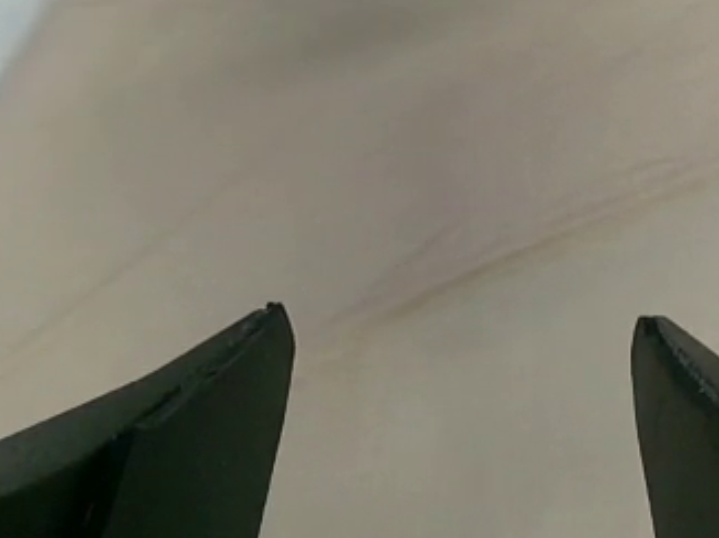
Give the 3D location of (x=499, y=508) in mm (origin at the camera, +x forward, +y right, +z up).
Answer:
(368, 60, -102)

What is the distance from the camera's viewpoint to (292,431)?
1.069 feet

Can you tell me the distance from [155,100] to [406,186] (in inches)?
3.49

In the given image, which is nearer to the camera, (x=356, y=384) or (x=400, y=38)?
(x=400, y=38)

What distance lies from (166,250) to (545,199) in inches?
5.48

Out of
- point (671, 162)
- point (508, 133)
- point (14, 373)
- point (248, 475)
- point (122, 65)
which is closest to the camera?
point (248, 475)

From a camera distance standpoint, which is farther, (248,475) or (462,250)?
(462,250)

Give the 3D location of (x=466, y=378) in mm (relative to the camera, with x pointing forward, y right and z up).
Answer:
(342, 43, -43)

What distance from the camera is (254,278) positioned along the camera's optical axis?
30.3cm

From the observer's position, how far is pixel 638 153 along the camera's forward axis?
1.091ft

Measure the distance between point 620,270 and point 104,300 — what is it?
0.645 feet

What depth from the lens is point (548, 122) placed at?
317mm

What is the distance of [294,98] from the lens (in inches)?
11.31

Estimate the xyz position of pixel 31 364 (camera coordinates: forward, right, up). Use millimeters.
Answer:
(291, -101, -30)

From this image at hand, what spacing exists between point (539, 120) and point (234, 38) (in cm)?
11.4

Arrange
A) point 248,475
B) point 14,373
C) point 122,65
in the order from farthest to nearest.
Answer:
point 14,373 > point 122,65 > point 248,475

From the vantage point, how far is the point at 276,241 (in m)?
0.30

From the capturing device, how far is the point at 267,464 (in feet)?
0.46

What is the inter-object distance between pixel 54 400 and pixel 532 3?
0.21 meters

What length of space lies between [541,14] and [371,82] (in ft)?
0.22

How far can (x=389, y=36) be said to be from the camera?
289 mm

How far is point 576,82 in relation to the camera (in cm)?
31.5

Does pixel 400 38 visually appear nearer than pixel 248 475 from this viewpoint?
No
